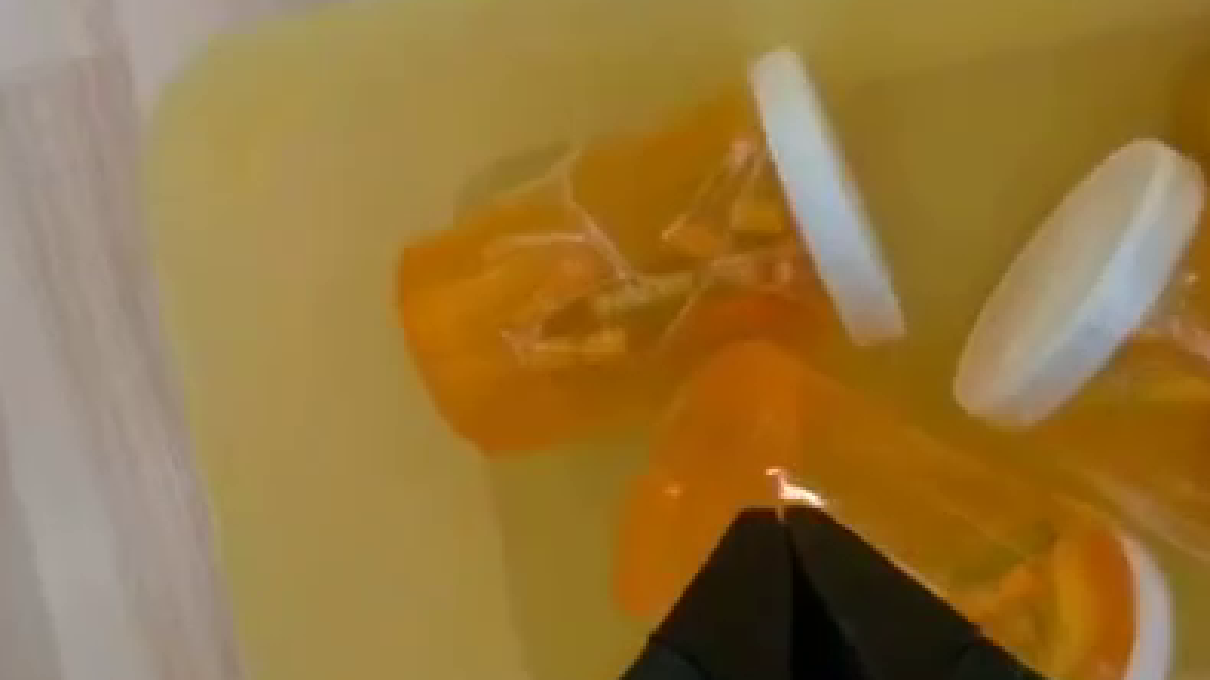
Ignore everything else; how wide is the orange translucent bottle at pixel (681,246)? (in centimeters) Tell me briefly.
About 4.0 centimetres across.
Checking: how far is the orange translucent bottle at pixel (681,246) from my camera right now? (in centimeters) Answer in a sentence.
Its depth is about 14.8 centimetres.
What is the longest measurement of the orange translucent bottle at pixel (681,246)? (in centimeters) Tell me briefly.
around 7.1 centimetres
